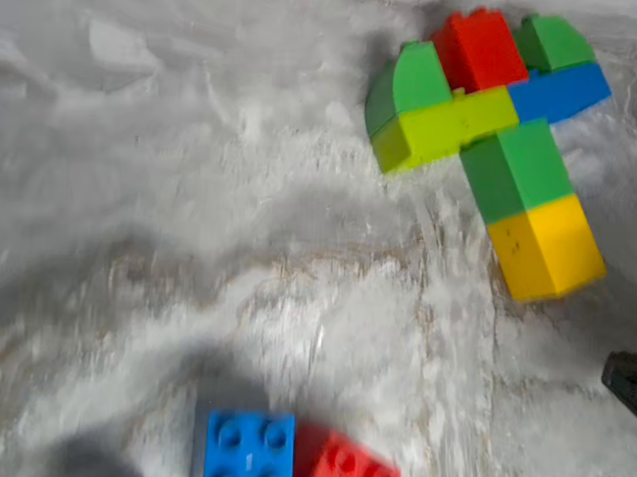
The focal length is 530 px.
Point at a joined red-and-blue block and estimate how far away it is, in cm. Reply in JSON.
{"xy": [246, 455], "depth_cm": 18.4}
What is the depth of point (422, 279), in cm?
26.2
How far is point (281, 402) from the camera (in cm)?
23.0
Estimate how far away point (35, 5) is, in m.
0.241
